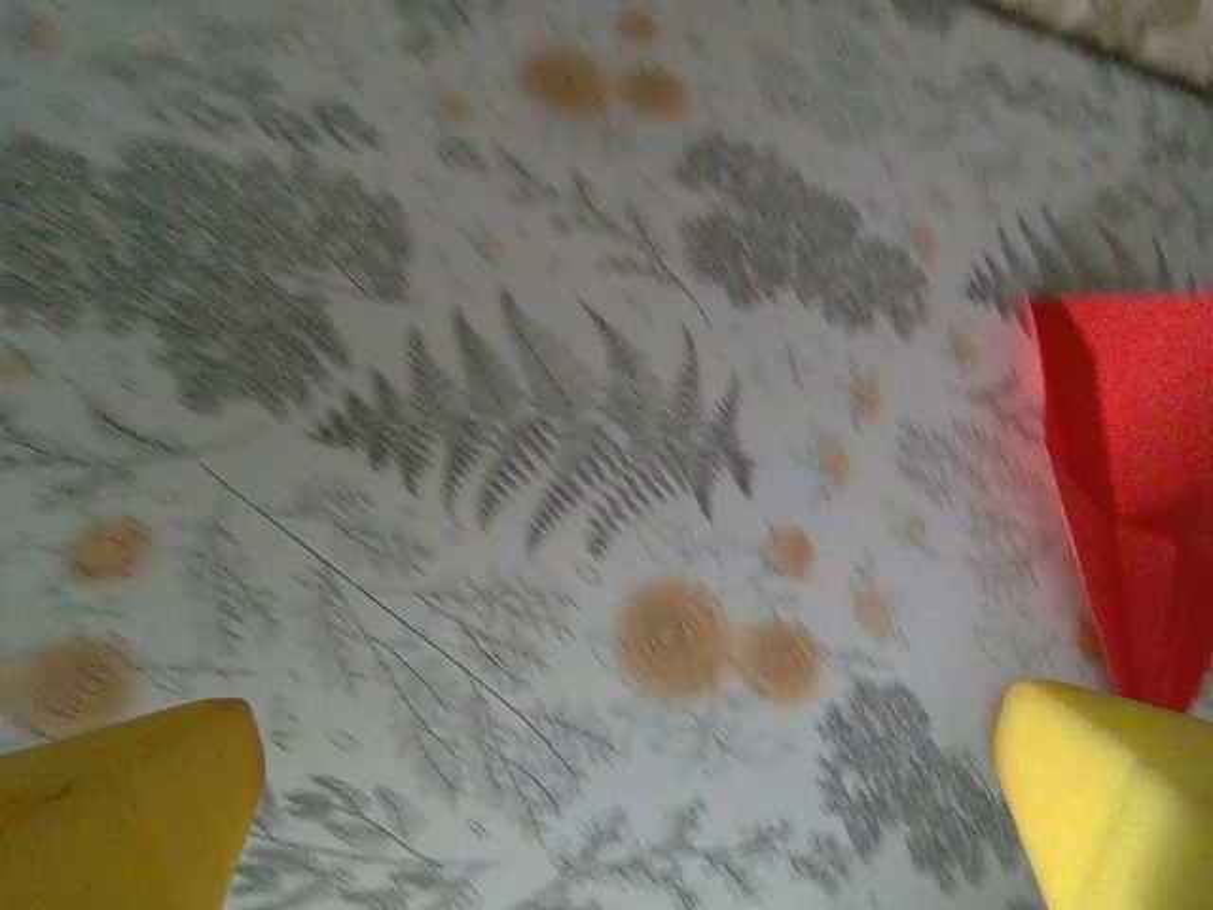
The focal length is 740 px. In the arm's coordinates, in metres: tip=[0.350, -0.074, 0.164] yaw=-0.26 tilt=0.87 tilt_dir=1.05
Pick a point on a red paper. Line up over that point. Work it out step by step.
Red paper: at (1126, 359)
Spot straight below the gripper: (487, 742)
Error right in the picture ≈ 0.263 m
Error up in the picture ≈ 0.151 m
Picture right, in the arm's axes = (cos(yaw), sin(yaw)) = (cos(-0.26), sin(-0.26)) = (0.966, -0.257)
Picture up, in the arm's axes = (-sin(yaw), cos(yaw)) = (0.257, 0.966)
Move = error right · picture right + error up · picture up = 0.263 · (0.966, -0.257) + 0.151 · (0.257, 0.966) = (0.293, 0.078) m
Target = tip + move = (0.350, -0.074) + (0.293, 0.078) = (0.643, 0.004) m
Distance to move = √(0.293² + 0.078²) = 0.303 m
Lined up to begin with (within 0.02 m)? 0.303 ≥ 0.02, so no
